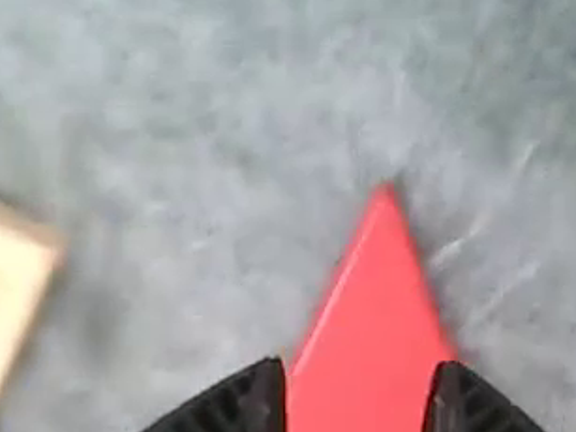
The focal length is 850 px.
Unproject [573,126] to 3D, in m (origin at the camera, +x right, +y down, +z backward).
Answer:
(0.057, -0.018, -0.169)

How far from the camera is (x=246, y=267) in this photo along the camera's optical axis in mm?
186

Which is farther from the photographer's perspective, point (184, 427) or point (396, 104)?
point (396, 104)

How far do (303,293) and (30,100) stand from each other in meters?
0.07

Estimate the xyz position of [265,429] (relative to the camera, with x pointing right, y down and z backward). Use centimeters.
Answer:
(-0.3, 2.8, -11.3)

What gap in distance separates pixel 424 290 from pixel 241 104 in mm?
55

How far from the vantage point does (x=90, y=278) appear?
0.19 metres

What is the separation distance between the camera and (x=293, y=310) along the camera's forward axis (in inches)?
7.45

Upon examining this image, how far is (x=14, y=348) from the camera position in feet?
0.61

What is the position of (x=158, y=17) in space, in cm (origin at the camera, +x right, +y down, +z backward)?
(-2.5, -3.8, -16.6)

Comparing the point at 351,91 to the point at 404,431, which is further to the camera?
the point at 404,431

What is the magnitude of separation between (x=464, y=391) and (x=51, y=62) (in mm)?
104

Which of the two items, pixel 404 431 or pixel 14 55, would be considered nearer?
pixel 14 55

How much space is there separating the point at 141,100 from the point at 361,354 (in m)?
0.07

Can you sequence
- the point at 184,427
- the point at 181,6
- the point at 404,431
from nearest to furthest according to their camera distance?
the point at 184,427
the point at 181,6
the point at 404,431

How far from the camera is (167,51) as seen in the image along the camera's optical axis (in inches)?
6.65

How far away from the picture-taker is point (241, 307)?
190 millimetres

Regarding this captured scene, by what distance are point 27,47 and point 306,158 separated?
5.9 centimetres

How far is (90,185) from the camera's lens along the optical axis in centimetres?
18.0

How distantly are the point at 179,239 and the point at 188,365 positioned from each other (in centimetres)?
3.2

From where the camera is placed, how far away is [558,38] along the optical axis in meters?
0.16

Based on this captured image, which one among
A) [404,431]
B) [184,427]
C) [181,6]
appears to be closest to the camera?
[184,427]

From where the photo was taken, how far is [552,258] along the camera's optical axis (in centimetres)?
18.0
